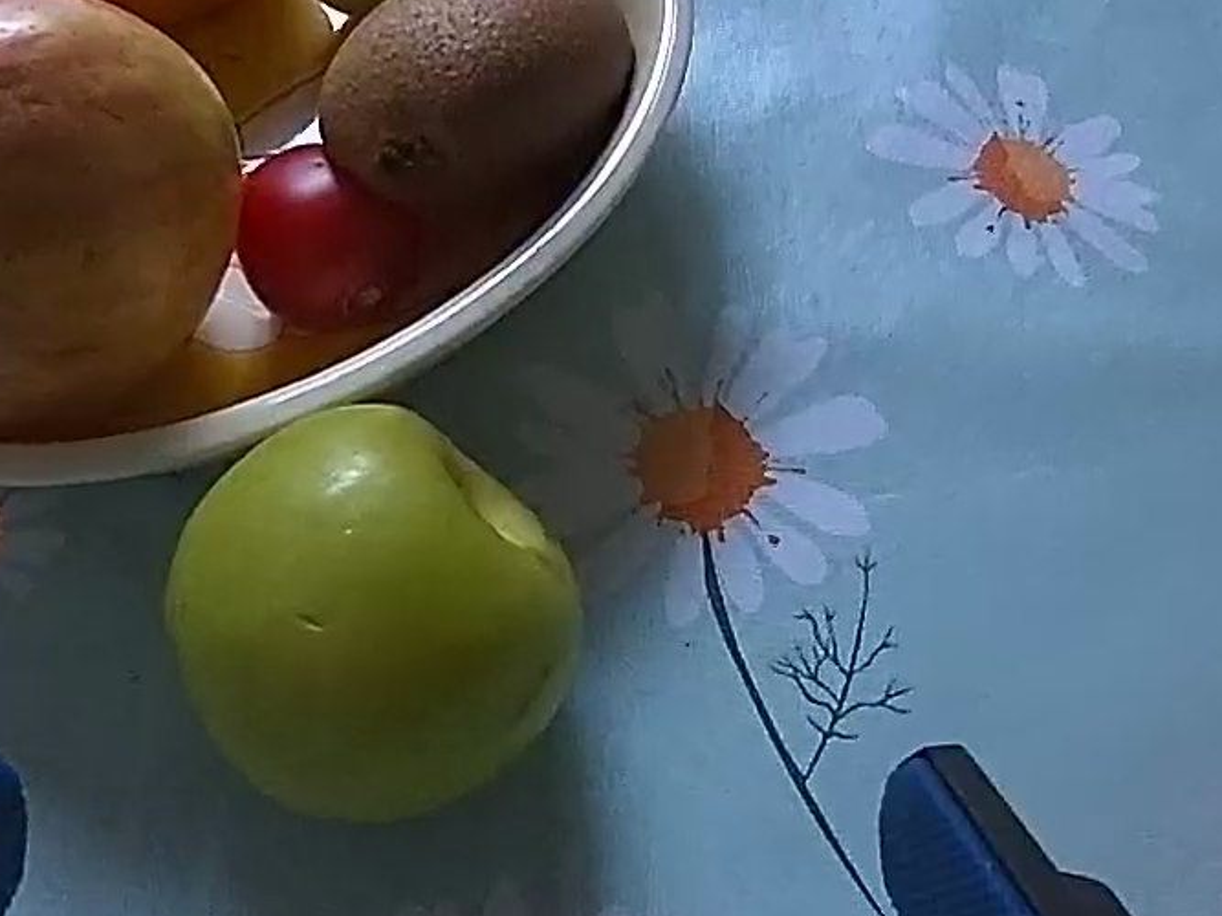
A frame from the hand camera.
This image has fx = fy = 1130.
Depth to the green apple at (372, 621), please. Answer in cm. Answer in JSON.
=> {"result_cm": 12.5}
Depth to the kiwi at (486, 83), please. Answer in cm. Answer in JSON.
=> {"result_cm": 16.1}
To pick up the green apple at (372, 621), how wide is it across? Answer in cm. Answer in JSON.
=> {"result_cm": 4.9}
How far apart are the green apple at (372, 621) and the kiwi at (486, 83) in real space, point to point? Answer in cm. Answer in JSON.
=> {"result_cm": 8.3}
